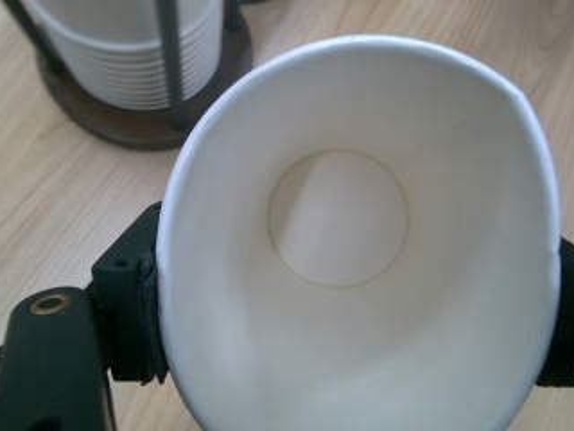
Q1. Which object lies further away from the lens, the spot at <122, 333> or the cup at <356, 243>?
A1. The cup at <356, 243> is further.

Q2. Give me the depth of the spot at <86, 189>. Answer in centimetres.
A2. The camera is 19.0 cm from the spot at <86, 189>.

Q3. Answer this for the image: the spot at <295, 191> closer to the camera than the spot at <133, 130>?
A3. yes

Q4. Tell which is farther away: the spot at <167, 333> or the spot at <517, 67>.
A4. The spot at <517, 67>, I'd say.

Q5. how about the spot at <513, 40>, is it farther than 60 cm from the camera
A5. no

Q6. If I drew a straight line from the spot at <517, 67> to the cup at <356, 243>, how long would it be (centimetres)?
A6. I get 20.0 cm.

